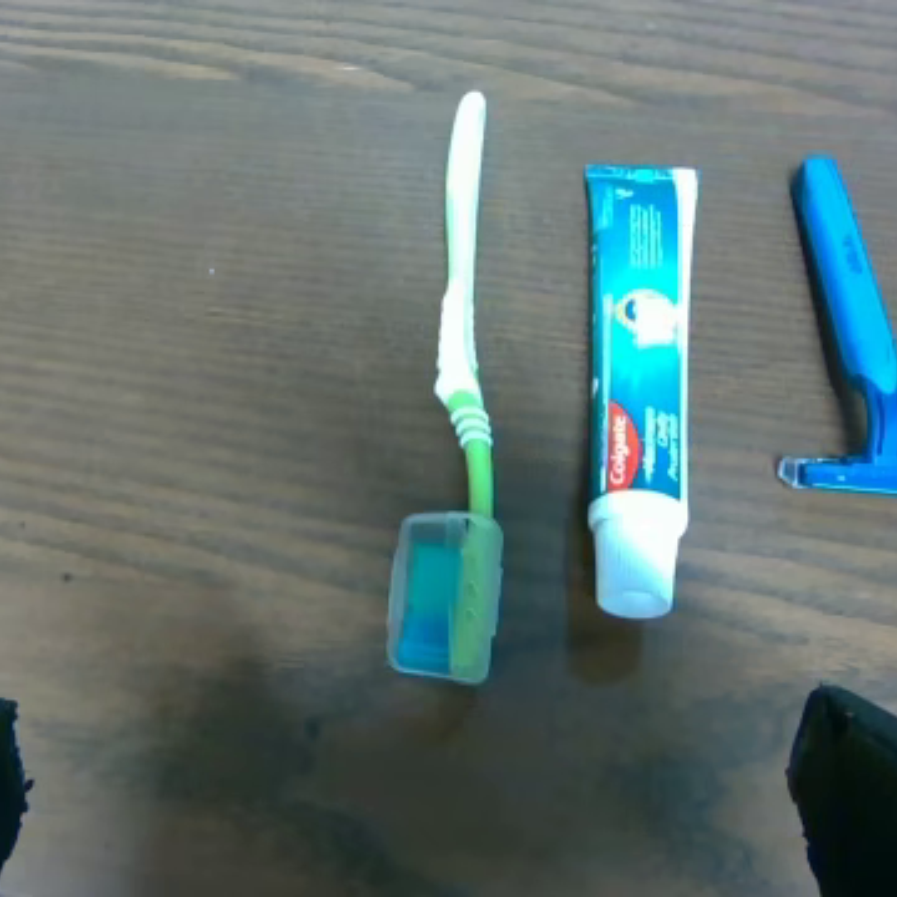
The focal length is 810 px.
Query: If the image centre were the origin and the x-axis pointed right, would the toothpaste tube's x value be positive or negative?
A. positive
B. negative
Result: A.
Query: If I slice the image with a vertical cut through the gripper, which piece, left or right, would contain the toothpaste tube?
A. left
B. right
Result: B.
